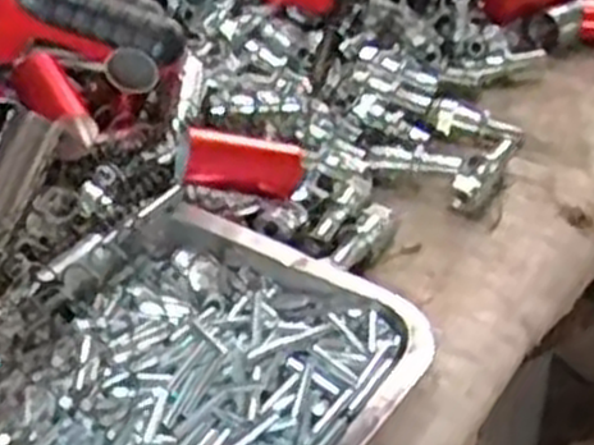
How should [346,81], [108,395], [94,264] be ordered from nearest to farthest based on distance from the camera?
[108,395], [94,264], [346,81]

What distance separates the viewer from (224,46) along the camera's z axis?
2.247ft

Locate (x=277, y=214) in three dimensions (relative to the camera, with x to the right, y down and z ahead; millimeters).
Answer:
(-11, -4, 532)

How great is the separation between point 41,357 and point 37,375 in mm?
11

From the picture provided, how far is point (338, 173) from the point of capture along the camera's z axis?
0.584m

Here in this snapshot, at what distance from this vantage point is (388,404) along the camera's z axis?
1.406ft

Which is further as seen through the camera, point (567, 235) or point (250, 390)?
point (567, 235)

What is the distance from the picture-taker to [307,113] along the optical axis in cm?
62.4

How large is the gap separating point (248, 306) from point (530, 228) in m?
0.169

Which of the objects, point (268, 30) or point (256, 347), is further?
point (268, 30)

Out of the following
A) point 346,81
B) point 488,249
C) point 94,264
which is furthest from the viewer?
point 346,81

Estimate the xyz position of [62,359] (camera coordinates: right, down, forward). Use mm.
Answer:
(-102, 60, 439)

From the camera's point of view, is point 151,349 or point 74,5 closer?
point 151,349

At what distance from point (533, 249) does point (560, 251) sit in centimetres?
1.5

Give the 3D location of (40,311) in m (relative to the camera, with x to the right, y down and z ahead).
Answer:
(-0.115, 0.040, 0.453)

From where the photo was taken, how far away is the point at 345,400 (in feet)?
1.405

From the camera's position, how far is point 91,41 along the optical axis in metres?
0.596

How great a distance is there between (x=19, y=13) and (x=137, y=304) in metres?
0.232

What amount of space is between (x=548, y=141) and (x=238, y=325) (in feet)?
0.834

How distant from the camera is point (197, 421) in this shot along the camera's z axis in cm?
42.3

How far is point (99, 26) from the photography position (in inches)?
23.16

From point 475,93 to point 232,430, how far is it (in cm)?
32.8

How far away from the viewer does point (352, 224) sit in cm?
54.3
